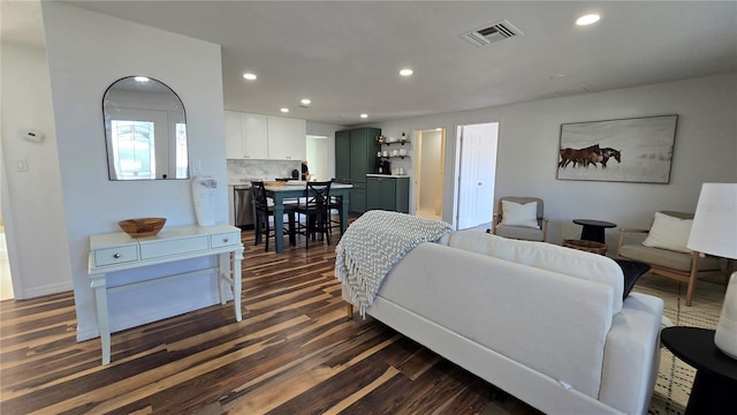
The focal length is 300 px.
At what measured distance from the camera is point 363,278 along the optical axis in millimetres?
2270

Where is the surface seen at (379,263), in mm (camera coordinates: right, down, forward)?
(77, 391, 2129)

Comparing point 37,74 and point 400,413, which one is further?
point 37,74

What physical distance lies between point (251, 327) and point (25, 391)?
4.00 feet

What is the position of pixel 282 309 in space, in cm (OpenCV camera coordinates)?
(-76, 91, 271)

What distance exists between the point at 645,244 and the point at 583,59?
2.14 m

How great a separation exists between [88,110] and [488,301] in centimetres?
292

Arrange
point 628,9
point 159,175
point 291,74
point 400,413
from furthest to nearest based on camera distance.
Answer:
point 291,74
point 159,175
point 628,9
point 400,413

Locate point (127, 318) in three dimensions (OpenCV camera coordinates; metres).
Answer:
(-1.88, 0.86, 2.37)

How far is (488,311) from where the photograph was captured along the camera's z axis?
61.2 inches

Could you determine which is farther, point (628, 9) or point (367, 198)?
point (367, 198)

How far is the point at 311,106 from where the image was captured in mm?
5258

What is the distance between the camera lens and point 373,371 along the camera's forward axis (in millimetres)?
1911

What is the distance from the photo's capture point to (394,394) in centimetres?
172

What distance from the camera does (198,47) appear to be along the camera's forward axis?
252cm

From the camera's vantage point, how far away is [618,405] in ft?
3.95

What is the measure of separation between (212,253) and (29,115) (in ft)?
7.32

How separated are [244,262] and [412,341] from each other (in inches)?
101

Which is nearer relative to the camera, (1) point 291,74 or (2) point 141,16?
(2) point 141,16

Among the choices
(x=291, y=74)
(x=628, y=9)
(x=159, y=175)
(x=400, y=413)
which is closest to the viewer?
(x=400, y=413)

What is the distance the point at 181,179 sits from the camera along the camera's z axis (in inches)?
100

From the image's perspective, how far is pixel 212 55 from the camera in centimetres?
258

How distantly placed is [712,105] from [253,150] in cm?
666
